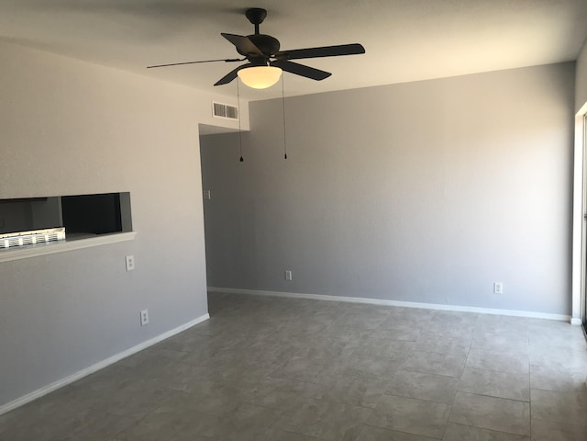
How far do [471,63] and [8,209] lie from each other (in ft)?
13.1

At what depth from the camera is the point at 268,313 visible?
5113 mm

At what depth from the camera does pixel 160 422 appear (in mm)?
2859

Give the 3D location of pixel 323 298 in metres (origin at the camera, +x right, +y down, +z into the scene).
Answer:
(0.36, 0.93, 5.61)

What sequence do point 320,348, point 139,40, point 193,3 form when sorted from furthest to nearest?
point 320,348 → point 139,40 → point 193,3

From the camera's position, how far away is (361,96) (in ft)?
16.9

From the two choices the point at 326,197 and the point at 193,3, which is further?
the point at 326,197

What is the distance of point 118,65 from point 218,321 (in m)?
2.63

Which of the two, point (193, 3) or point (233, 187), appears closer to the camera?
point (193, 3)

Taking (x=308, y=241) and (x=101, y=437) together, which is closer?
(x=101, y=437)

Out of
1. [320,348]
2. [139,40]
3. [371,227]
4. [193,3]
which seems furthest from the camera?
[371,227]

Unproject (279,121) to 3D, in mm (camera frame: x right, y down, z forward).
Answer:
(-170, -1182, 5605)

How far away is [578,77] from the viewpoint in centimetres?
401

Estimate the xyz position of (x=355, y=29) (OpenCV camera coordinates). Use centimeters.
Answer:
(40, -123, 303)

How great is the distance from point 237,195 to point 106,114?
2386 millimetres

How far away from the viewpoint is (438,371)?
3.45 meters

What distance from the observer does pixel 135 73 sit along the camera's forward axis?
13.2 ft

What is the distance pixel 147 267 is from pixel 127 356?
0.76 metres

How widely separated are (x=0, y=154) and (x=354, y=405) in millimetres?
2787

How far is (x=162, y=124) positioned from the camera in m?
4.33

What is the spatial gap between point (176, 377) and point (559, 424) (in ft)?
8.32

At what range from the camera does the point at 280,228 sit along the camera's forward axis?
18.9 feet

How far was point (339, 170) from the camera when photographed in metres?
5.34
